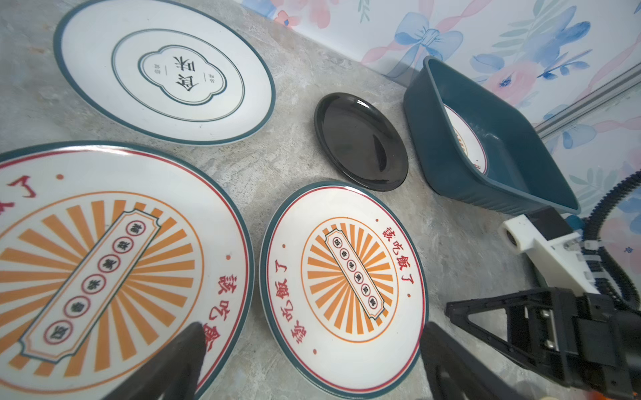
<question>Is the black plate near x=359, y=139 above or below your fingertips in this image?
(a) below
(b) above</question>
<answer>b</answer>
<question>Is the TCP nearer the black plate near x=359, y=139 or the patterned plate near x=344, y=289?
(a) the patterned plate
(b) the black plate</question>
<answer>a</answer>
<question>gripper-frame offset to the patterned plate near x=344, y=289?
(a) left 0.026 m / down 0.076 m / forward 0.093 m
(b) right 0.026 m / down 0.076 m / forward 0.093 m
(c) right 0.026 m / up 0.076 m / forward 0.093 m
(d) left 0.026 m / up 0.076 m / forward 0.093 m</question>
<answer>b</answer>
